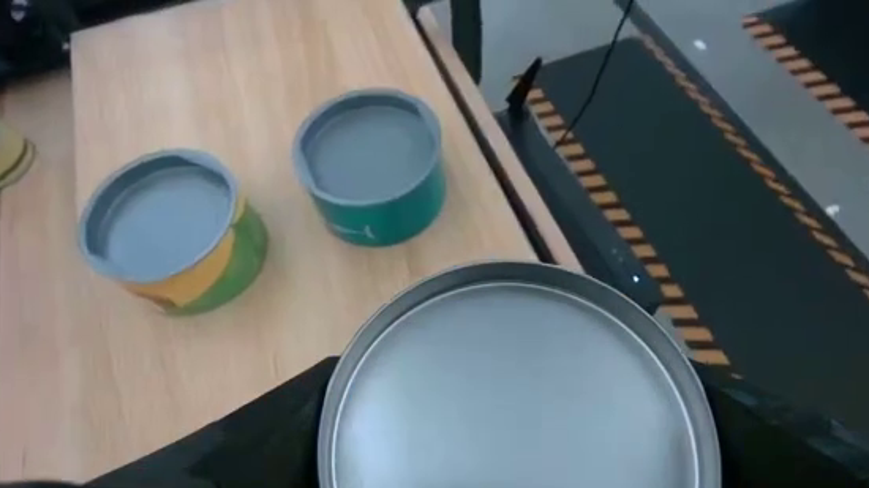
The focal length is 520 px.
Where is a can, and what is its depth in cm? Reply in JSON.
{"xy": [173, 229], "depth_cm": 20.8}
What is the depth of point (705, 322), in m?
1.235
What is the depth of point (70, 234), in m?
0.421
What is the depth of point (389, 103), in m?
0.231
